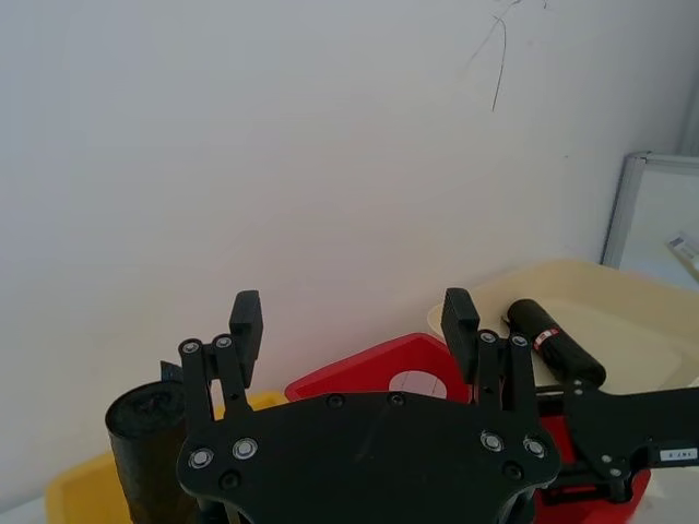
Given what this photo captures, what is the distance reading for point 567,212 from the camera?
0.782 metres

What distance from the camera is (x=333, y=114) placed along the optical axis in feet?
1.399

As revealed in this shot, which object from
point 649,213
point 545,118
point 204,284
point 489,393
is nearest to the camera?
point 489,393

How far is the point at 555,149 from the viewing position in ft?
2.276

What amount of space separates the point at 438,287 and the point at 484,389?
0.487 metres

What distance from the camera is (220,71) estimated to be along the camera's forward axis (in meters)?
0.347

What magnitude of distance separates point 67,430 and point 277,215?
257mm

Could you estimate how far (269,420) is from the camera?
0.378ft

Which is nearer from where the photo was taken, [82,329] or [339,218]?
[82,329]

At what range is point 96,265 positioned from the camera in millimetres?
331

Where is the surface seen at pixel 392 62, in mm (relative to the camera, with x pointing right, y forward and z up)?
(46, 448, 211)

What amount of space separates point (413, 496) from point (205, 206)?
327 millimetres

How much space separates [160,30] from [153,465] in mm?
293

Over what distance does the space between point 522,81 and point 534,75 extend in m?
0.028

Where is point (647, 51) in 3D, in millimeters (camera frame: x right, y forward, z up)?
(541, 771, 385)

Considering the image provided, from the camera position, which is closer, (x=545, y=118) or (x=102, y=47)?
(x=102, y=47)

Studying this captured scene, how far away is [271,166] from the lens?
402mm

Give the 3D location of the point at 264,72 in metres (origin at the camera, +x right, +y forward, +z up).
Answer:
(-0.072, 0.370, 0.166)

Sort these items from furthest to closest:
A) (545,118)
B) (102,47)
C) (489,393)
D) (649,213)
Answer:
(649,213) > (545,118) > (102,47) > (489,393)

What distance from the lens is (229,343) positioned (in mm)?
156

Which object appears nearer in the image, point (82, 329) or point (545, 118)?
point (82, 329)

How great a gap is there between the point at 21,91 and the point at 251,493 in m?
0.309

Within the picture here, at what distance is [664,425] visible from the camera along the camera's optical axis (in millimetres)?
267
